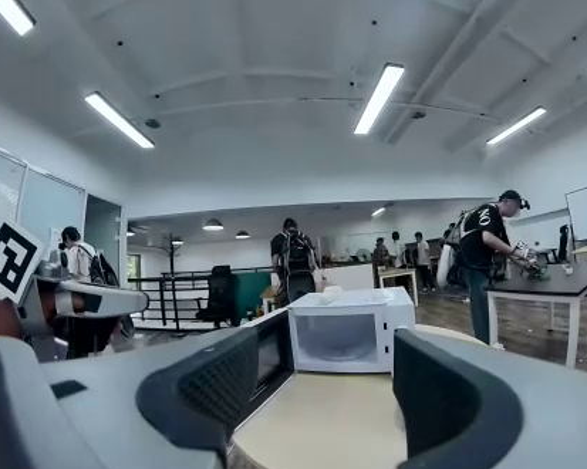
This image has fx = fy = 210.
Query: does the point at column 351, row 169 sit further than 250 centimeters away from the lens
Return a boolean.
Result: true
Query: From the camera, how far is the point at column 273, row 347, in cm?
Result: 66.0 centimeters
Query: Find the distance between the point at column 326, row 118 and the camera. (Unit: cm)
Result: 368.8 centimeters
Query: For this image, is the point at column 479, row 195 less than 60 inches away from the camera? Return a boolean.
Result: false
